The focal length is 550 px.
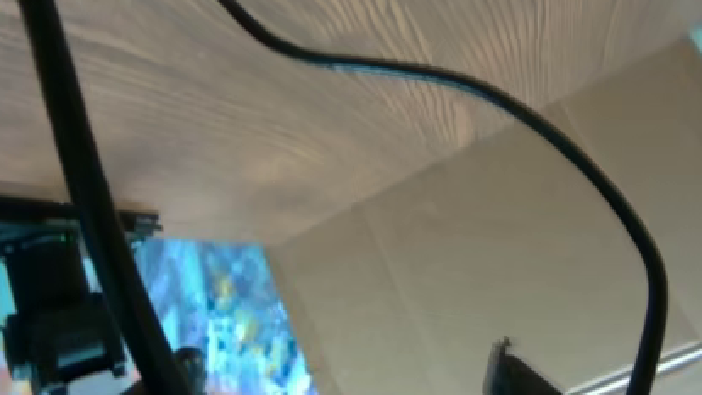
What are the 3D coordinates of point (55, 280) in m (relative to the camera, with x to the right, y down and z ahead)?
(-0.256, 0.072, 0.477)

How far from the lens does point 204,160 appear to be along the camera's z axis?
1.853ft

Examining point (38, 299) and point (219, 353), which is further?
point (219, 353)

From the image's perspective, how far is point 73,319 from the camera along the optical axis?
0.46 meters

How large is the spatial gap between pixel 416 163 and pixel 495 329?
304mm

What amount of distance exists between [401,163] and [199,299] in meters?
0.53

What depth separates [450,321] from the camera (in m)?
0.94

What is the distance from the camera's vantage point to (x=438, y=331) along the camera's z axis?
940mm

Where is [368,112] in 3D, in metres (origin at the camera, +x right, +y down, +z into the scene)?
(0.020, -0.096, 0.623)

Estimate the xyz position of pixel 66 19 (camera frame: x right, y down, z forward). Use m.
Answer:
(-0.164, -0.103, 0.313)

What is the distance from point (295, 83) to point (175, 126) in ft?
0.37

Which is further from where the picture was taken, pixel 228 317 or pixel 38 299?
pixel 228 317

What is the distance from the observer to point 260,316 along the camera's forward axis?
1.07m

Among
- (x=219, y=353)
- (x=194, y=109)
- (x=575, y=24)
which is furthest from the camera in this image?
(x=219, y=353)

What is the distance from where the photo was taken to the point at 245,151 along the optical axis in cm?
58.8

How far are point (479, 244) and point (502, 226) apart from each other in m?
0.05

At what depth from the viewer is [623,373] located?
33.37 inches

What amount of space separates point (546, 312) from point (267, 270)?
1.683 ft

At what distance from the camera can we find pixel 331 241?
102.0 centimetres

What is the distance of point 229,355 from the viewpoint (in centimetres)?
108.5

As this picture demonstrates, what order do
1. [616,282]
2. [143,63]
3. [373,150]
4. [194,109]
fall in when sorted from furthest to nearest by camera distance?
1. [616,282]
2. [373,150]
3. [194,109]
4. [143,63]

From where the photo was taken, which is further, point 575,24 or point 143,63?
point 575,24

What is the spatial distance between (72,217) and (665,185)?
835 mm
